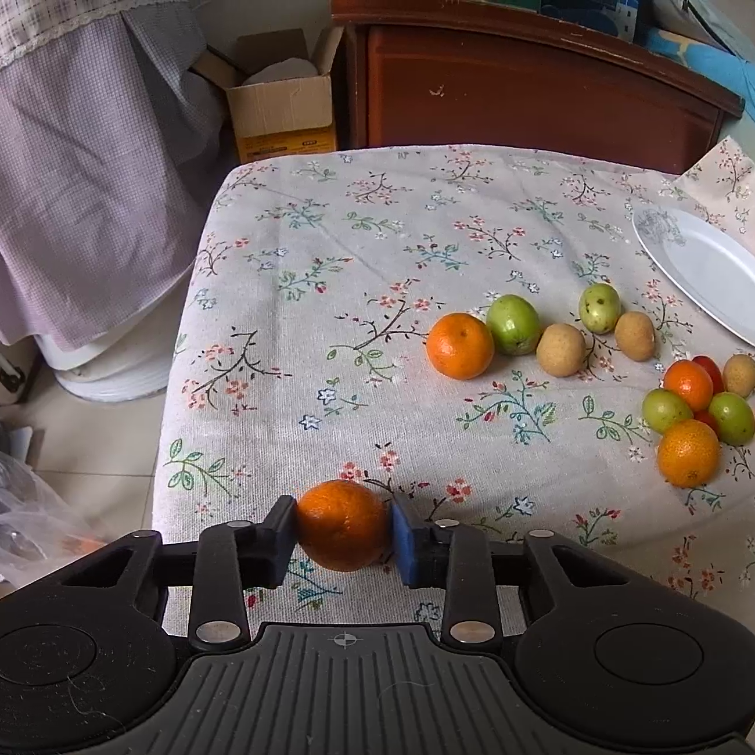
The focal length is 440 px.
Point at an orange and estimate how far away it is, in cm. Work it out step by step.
Location: (343, 524)
Opposite edges: (339, 480), (348, 572)
Apparent size = √((348 - 339)² + (572 - 480)²) = 92 px
Real size ≈ 3.0 cm
Depth = focal length × real size / apparent size = 440 × 3.0 / 92 = 14.3 cm
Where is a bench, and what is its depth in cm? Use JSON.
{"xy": [288, 244], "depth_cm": 28.6}
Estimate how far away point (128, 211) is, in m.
0.43
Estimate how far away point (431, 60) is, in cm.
29.9
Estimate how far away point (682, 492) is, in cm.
16.9
